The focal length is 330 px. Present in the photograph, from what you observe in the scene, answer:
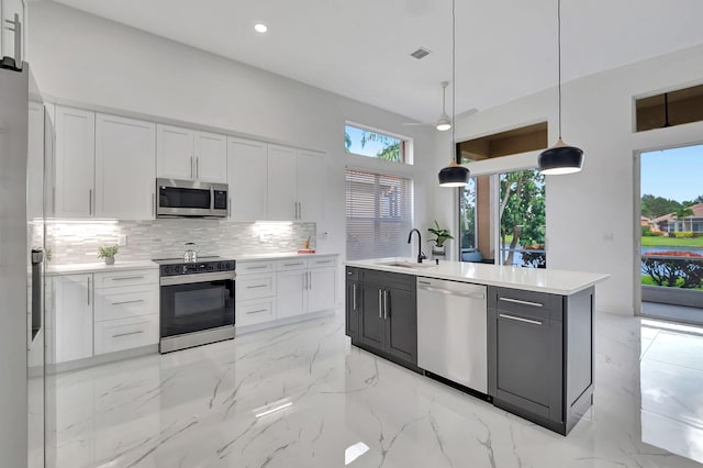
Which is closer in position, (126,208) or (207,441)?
(207,441)

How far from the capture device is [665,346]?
12.1ft

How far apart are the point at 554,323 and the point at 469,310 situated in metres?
0.59

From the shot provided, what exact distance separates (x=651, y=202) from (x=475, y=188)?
2.86 meters

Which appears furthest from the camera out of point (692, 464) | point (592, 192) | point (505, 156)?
point (505, 156)

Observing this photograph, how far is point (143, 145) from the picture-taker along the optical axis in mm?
3705

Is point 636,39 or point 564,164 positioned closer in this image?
point 564,164

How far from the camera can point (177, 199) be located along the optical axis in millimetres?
3881

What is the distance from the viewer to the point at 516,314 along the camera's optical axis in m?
2.30

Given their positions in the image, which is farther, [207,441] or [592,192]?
[592,192]

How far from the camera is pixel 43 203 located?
1.51m

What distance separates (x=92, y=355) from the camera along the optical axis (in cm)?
321

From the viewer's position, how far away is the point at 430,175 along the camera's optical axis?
7406mm

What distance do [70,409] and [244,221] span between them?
2.58 metres

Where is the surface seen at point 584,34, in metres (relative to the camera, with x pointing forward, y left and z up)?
(3.98, -2.78, 2.38)

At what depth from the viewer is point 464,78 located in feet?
16.9

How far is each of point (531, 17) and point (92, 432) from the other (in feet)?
17.6

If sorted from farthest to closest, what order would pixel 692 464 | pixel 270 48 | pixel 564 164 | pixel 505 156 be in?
pixel 505 156
pixel 270 48
pixel 564 164
pixel 692 464

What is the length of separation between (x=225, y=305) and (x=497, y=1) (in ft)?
14.5

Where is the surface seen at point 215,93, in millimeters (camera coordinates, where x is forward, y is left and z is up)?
(4391, 1783, 1841)

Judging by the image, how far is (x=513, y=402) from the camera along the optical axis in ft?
7.65

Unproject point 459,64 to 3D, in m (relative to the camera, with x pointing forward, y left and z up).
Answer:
(4.68, -1.52, 2.38)

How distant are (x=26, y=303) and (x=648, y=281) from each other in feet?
22.3
